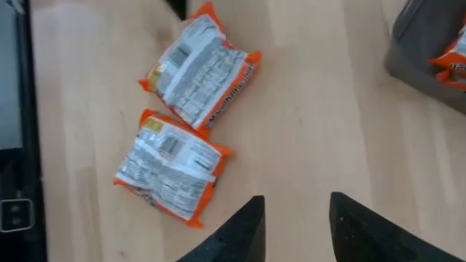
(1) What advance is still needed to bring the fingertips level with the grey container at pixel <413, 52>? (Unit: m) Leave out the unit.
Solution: 0.280
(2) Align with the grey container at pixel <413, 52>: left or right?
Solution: right
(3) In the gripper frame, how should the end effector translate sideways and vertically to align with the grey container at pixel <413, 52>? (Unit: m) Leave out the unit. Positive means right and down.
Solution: [0.165, -0.055]
